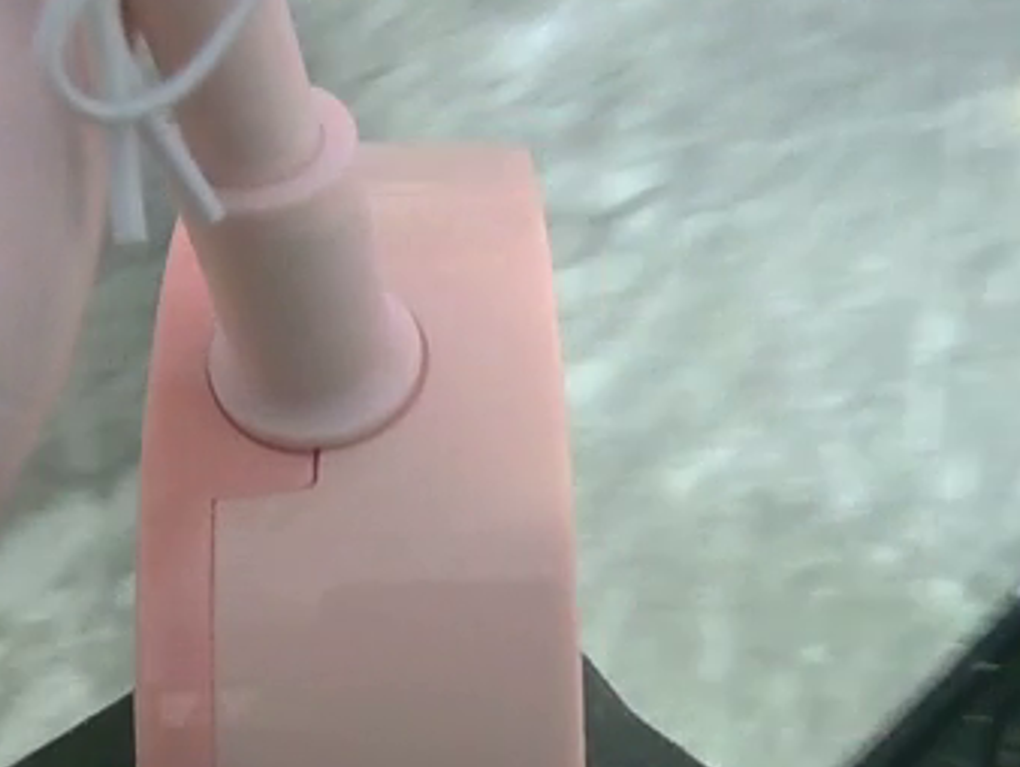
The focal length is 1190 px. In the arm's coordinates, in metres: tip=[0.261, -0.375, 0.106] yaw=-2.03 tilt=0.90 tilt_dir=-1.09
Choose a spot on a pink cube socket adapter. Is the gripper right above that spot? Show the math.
Pink cube socket adapter: pixel (76, 10)
Going straight down, the gripper lands at: (132, 508)
Offset right in the image ≈ -0.057 m
Offset up in the image ≈ 0.059 m
Image right, in the arm's axes = (cos(yaw), sin(yaw)) = (cos(-2.03), sin(-2.03)) = (-0.443, -0.896)
Image up, in the arm's axes = (-sin(yaw), cos(yaw)) = (0.896, -0.443)
Move = offset right × image right + offset up × image up = -0.057 × (-0.443, -0.896) + 0.059 × (0.896, -0.443) = (0.078, 0.025) m
Goal = tip + move = (0.261, -0.375) + (0.078, 0.025) = (0.339, -0.350) m
Distance to move = √(0.078² + 0.025²) = 0.082 m
Lined up (within 0.02 m)? 0.082 ≥ 0.02, so no
